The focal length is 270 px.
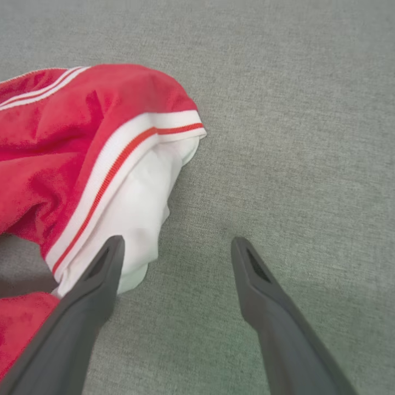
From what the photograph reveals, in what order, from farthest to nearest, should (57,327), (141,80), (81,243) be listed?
(141,80) → (81,243) → (57,327)

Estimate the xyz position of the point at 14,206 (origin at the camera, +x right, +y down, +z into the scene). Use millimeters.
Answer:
(-89, 4, 123)

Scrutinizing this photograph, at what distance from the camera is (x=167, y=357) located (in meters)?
0.136

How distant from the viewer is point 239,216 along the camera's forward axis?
16.1 centimetres

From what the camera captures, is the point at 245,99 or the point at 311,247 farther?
the point at 245,99

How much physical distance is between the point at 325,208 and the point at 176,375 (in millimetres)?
124

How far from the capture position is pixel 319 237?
0.156 m

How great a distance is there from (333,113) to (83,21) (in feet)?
0.739

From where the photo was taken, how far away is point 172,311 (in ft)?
0.470

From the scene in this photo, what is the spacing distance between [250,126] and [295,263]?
92 mm

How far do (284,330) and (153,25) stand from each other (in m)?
0.255

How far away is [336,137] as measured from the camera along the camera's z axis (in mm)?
181

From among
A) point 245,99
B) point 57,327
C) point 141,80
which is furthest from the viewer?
point 245,99

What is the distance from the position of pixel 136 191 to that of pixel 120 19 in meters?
0.201

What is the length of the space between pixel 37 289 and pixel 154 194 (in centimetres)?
9.6

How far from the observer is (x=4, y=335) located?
114mm

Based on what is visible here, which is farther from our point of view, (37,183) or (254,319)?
(37,183)

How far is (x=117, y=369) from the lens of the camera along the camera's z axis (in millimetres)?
135

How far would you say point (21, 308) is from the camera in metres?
0.116

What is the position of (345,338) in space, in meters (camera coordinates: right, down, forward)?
(0.075, 0.072, 0.137)

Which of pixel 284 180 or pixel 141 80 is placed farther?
pixel 284 180

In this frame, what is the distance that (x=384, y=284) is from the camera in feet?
0.479

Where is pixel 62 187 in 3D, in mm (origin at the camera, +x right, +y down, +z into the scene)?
(-68, -5, 132)
